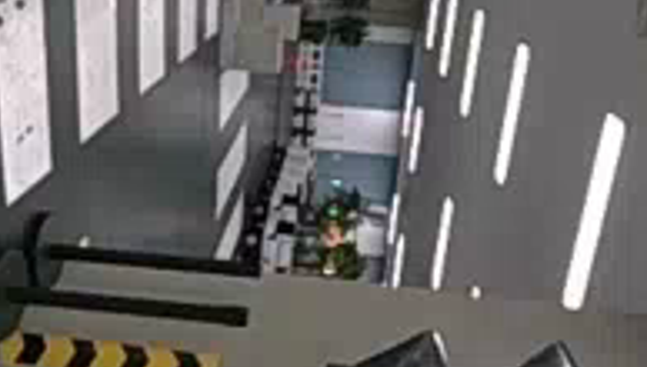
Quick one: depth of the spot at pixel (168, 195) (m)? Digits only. 5.03
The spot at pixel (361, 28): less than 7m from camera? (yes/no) No
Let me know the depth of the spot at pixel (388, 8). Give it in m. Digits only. 14.22
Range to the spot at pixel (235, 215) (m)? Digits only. 8.63
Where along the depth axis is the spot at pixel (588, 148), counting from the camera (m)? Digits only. 4.57
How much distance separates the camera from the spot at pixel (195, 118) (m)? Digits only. 5.66
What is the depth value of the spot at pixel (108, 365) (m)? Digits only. 2.50
